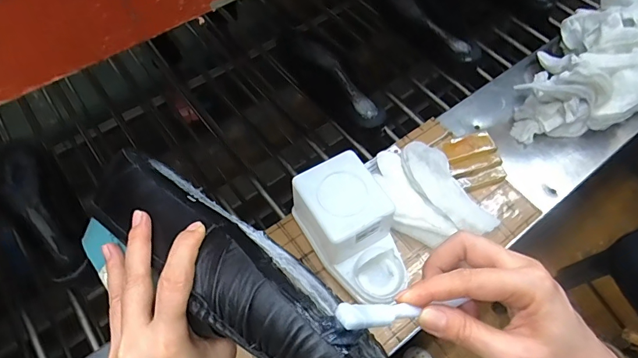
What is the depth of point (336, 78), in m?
0.730
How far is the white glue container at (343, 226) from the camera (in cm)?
53.6
